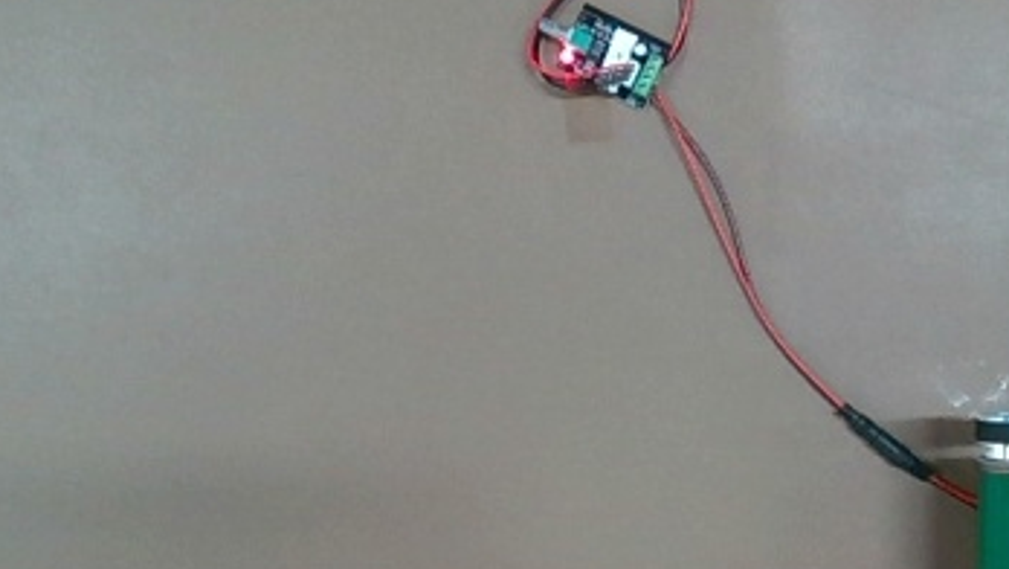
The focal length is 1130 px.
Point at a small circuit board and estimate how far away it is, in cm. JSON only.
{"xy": [607, 50], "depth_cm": 56.1}
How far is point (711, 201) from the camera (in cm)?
58.3
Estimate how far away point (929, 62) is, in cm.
57.2
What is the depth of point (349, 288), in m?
0.589
